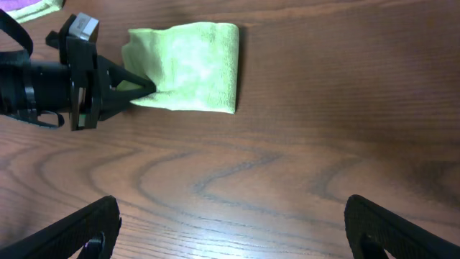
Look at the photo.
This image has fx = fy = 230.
The scene depth at the cloth at (182, 56) is 31.5cm.
The estimated width of the cloth at (182, 56) is 11.5cm.
